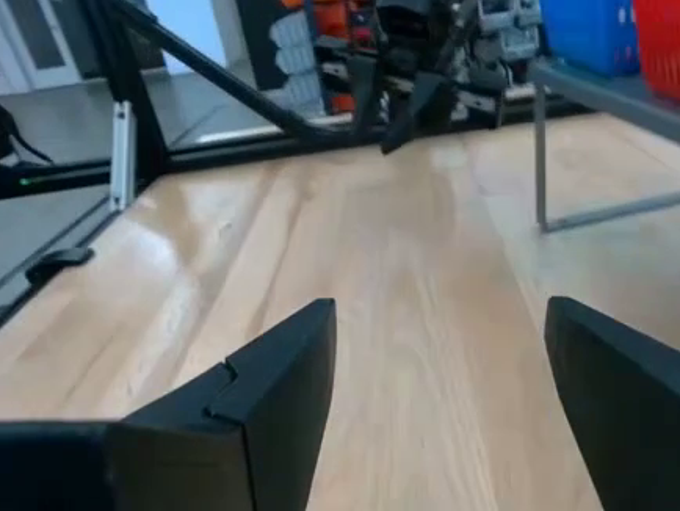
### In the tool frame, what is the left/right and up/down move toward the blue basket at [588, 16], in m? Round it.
0.11 meters to the right and 0.07 meters up

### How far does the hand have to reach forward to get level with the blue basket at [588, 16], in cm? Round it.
24 centimeters

